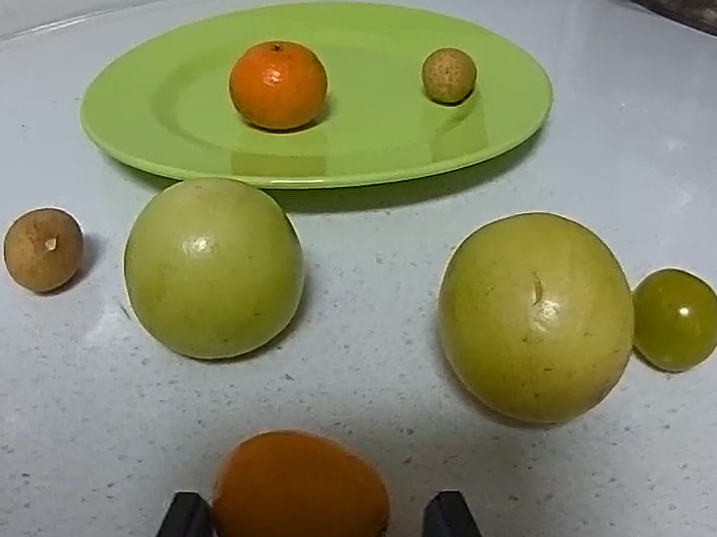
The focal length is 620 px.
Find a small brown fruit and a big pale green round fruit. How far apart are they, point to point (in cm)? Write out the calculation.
Small brown fruit: at (42, 250), depth ≈ 18.3 cm
Big pale green round fruit: at (209, 254), depth ≈ 14.8 cm
Difference across the image ≈ 6.2 cm
Depth difference = 18.3 - 14.8 = 3.5 cm
Straight-line distance = √(difference across the image² + depth difference²) = √(6.2² + 3.5²) = 7.1 cm
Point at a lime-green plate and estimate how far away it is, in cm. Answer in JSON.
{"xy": [159, 114], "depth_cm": 26.5}
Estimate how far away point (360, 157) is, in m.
0.229
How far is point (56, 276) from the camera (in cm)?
18.9
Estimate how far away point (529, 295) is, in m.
0.127
